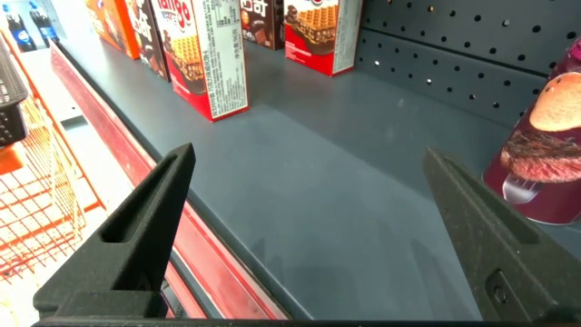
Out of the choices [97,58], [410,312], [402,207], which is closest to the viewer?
[410,312]

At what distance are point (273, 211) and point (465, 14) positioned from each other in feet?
0.971

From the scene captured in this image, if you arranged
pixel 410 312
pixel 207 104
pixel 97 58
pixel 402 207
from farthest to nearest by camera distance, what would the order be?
pixel 97 58 > pixel 207 104 > pixel 402 207 > pixel 410 312

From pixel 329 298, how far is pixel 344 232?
5.3cm

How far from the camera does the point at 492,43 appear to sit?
0.315m

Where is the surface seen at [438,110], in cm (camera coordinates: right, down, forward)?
(18.0, -6.3, 35.7)

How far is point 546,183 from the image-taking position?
22.2 cm

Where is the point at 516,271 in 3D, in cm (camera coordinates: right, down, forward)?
(5.6, 2.7, 7.3)

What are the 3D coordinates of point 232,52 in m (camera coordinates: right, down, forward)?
(-0.057, -0.111, 0.297)

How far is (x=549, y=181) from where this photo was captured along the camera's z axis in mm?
220

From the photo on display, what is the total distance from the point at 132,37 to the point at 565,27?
1.706 ft

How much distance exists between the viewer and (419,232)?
0.226 m

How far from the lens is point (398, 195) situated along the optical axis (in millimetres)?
254

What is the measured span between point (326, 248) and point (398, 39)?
0.982ft

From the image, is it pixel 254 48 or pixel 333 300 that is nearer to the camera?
pixel 333 300

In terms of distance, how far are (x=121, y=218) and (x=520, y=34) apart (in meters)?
0.381

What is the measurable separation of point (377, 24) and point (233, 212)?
0.315 meters

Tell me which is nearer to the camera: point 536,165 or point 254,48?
point 536,165

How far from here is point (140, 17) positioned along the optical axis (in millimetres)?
371

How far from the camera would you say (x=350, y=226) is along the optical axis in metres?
0.229

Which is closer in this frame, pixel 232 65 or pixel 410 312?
pixel 410 312

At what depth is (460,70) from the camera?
1.136ft

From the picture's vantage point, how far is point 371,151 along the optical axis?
0.976 ft
